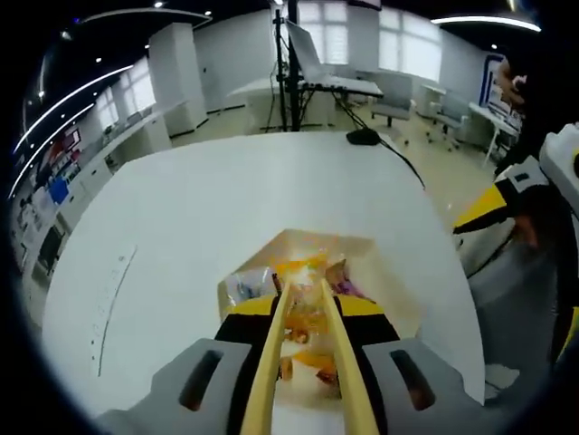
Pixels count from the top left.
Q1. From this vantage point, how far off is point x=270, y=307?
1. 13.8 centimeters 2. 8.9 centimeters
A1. 2.

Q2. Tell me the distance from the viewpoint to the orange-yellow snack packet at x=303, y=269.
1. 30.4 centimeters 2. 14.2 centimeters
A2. 2.

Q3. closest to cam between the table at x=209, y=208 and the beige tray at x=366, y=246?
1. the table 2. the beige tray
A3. 2.

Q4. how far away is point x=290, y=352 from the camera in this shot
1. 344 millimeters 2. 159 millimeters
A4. 2.

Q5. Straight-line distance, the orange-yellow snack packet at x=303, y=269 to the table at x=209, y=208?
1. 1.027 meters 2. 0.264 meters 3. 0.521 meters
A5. 2.

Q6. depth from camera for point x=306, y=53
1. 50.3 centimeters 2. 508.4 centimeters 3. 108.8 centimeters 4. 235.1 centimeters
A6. 1.

